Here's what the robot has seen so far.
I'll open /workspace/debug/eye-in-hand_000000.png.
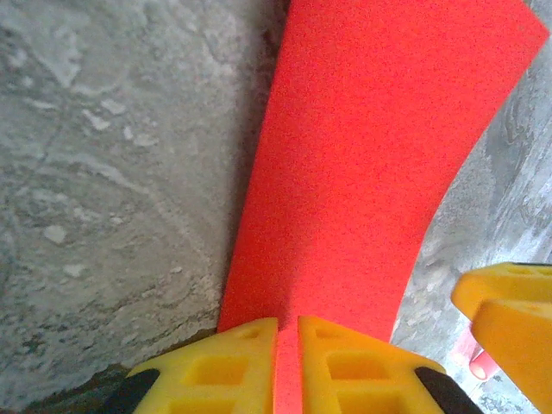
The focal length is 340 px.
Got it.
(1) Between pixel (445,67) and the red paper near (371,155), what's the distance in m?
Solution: About 0.034 m
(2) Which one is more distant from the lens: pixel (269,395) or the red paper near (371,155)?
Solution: The red paper near (371,155)
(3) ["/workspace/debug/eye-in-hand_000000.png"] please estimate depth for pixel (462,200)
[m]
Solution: About 0.155 m
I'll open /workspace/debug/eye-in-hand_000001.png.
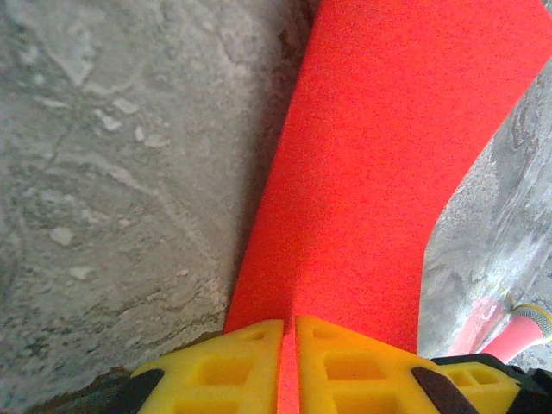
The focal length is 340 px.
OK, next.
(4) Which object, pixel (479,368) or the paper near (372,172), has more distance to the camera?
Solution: Pixel (479,368)
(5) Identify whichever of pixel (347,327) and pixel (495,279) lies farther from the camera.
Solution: Pixel (495,279)
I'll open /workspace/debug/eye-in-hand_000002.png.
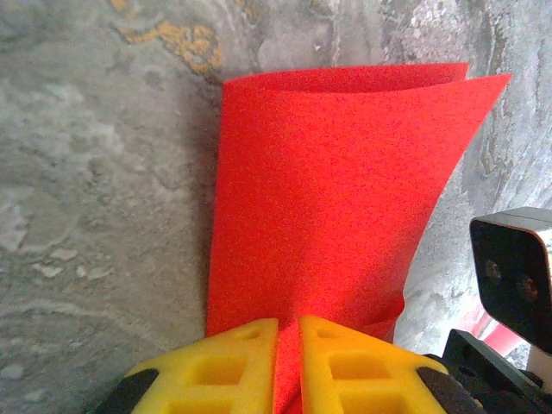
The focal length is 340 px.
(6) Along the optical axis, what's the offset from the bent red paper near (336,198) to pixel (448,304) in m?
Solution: About 0.147 m
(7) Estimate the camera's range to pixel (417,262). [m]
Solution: About 0.151 m
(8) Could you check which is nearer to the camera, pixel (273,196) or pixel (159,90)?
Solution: Pixel (159,90)
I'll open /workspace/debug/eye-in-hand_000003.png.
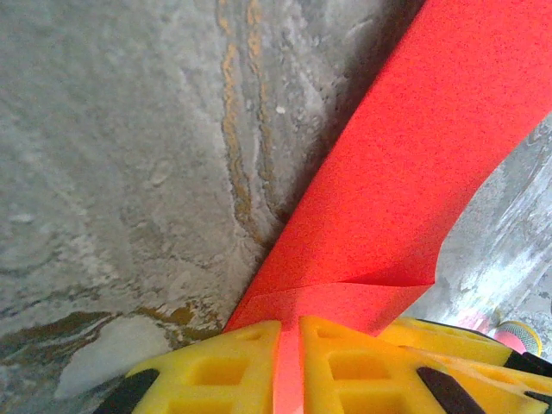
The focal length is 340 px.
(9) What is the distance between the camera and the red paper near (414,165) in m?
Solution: About 0.091 m
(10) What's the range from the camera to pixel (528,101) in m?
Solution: About 0.110 m
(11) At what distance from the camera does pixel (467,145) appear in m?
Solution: About 0.104 m
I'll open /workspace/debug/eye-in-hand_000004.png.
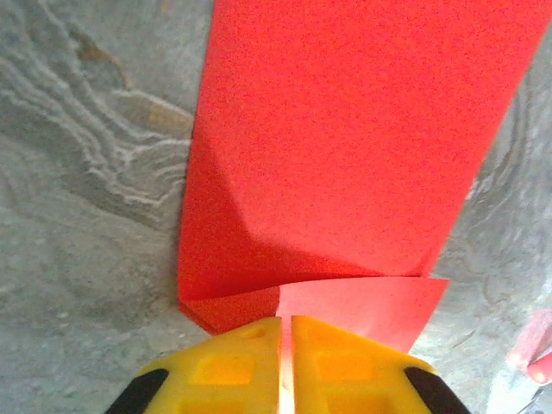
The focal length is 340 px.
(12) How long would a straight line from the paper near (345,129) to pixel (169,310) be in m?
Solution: About 0.058 m
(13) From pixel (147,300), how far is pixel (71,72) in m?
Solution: About 0.045 m
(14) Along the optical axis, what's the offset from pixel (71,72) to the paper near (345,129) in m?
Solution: About 0.034 m
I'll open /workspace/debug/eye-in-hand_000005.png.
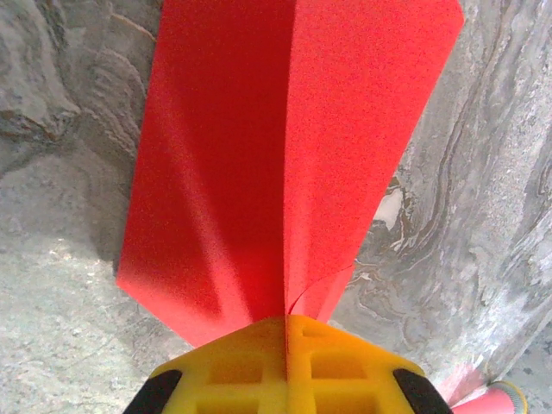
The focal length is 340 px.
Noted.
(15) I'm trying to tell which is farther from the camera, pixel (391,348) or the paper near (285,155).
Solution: Pixel (391,348)
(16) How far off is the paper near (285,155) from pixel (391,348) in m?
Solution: About 0.187 m
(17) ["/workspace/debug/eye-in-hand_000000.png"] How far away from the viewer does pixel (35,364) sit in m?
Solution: About 0.053 m
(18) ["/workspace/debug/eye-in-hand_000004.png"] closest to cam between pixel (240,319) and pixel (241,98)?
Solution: Pixel (241,98)
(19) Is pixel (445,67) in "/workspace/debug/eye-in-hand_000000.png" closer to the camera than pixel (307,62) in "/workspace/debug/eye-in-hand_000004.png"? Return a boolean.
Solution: False
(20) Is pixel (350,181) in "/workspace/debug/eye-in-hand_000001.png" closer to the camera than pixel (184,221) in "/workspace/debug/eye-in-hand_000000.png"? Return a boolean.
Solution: False
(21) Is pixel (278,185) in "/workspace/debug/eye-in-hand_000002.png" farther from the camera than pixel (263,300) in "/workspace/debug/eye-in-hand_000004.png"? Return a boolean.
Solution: False
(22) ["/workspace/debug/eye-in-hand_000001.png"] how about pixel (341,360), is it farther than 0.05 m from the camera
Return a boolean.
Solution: True
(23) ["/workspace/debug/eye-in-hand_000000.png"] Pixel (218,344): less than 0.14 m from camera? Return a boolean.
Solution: True
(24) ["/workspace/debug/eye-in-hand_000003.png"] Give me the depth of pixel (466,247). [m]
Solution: About 0.167 m
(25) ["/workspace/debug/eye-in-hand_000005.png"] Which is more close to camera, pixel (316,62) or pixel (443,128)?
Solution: Pixel (316,62)
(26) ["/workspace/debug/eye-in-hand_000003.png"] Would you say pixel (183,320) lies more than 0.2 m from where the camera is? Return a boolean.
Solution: False
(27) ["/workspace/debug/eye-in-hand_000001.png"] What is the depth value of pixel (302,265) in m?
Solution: About 0.086 m
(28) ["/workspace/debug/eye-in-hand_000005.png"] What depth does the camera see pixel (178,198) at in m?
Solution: About 0.087 m
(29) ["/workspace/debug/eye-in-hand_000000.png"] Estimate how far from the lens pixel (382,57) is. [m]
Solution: About 0.076 m
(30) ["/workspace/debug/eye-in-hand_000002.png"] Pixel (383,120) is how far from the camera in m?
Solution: About 0.079 m
